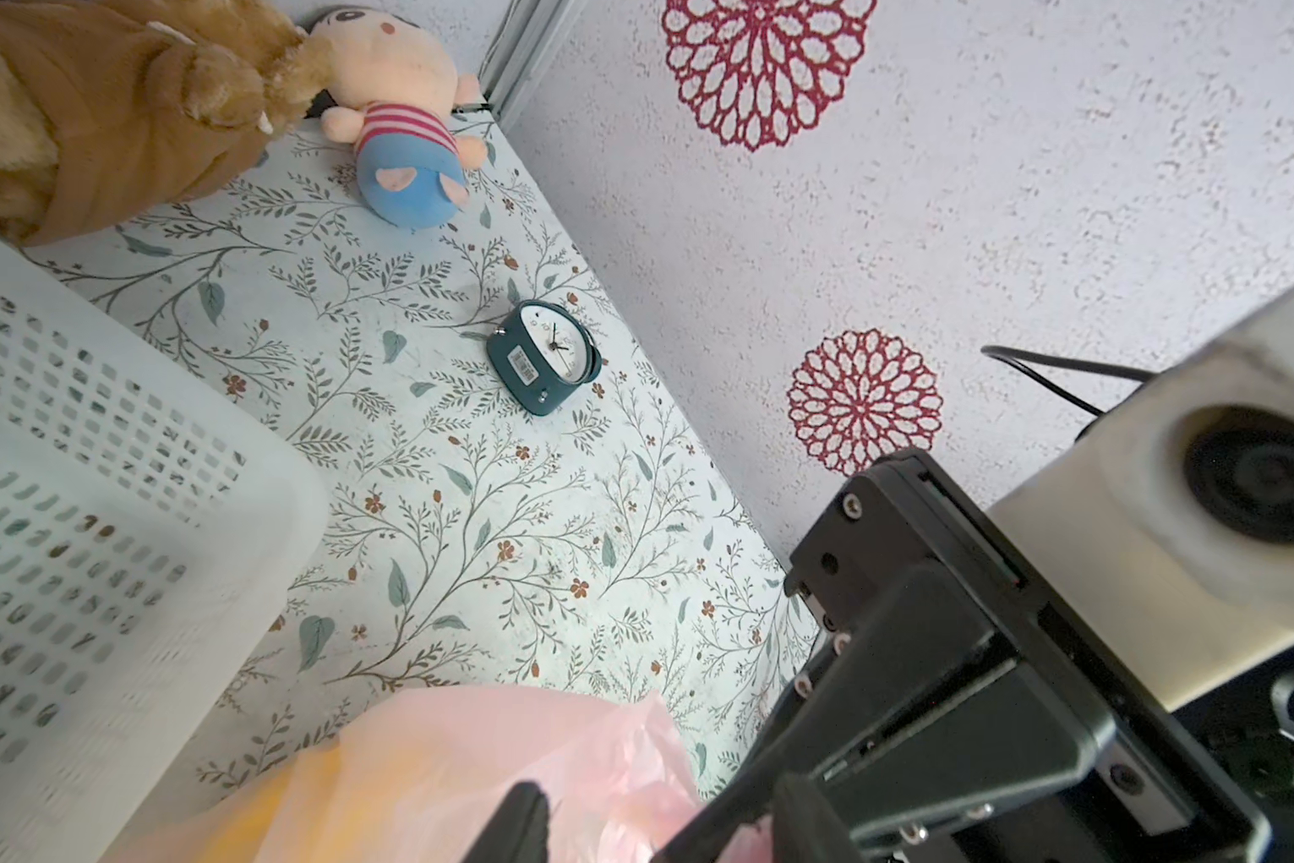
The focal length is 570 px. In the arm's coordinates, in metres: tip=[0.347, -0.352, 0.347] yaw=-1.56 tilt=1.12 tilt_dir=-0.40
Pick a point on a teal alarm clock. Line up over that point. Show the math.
Teal alarm clock: pixel (548, 357)
Going straight down, the gripper lands at: (297, 815)
Gap right in the picture ≈ 0.091 m
Gap up in the picture ≈ 0.327 m
Picture right, in the arm's axes = (cos(yaw), sin(yaw)) = (cos(-1.56), sin(-1.56)) = (0.011, -1.000)
Picture up, in the arm's axes = (-sin(yaw), cos(yaw)) = (1.000, 0.011)
Move = gap right × picture right + gap up × picture up = 0.091 × (0.011, -1.000) + 0.327 × (1.000, 0.011) = (0.328, -0.087) m
New position = tip + move = (0.347, -0.352) + (0.328, -0.087) = (0.675, -0.439) m
Distance to move = √(0.328² + (-0.087)²) = 0.339 m
Lined up before the move (within 0.02 m)? 0.339 ≥ 0.02, so no
